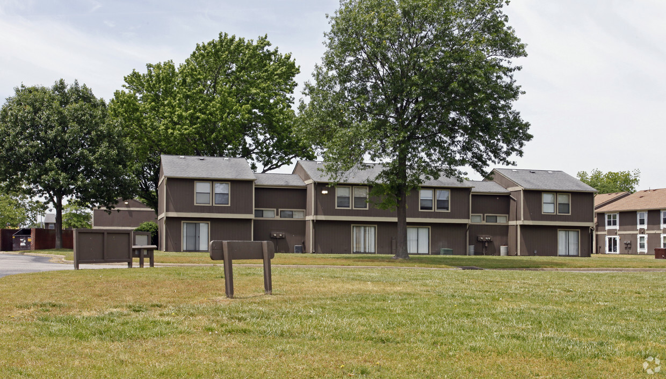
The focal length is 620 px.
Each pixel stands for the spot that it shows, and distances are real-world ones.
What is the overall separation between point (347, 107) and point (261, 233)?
17.8m

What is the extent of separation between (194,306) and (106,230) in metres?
8.40

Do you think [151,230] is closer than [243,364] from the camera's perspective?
No

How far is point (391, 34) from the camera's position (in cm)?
2747

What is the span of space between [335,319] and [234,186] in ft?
112

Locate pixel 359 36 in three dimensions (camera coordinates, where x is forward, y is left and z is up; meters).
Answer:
(28.64, -1.22, 7.03)

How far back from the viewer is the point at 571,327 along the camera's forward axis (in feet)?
27.6

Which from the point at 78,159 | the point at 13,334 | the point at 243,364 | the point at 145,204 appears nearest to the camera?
the point at 243,364

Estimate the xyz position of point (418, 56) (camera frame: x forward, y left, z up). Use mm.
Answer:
(27500, -3758, 5892)

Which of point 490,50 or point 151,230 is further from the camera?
point 151,230

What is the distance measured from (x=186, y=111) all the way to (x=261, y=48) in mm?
9703

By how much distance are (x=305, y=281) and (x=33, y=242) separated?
36749 mm

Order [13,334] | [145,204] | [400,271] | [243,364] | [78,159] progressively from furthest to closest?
[145,204] > [78,159] > [400,271] > [13,334] > [243,364]

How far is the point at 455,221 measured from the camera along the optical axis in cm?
4534

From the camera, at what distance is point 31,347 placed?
264 inches

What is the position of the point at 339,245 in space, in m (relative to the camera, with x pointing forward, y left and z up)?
(43.88, -0.47, -3.95)

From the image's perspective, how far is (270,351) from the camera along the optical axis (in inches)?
265

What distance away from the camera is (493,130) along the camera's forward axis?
27984 millimetres

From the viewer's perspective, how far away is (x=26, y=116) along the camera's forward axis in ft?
135

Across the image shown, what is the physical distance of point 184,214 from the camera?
135 feet

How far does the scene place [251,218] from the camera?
42469mm

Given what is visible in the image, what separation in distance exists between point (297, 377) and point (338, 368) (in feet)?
1.72
